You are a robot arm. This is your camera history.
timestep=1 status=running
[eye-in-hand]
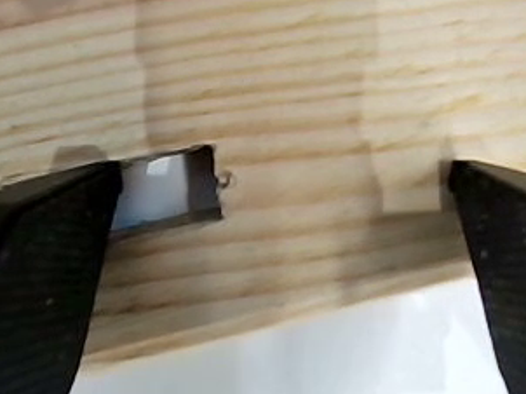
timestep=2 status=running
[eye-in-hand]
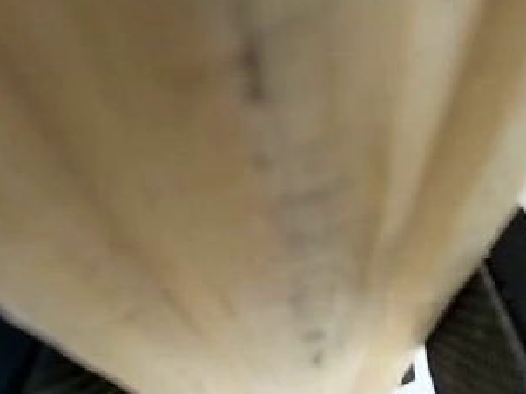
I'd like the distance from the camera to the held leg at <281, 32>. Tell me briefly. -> I'd say 1.8 inches.
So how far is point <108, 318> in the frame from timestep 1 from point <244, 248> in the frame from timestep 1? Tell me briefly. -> roughly 1.1 inches
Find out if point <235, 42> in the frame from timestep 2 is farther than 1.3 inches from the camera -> Yes.
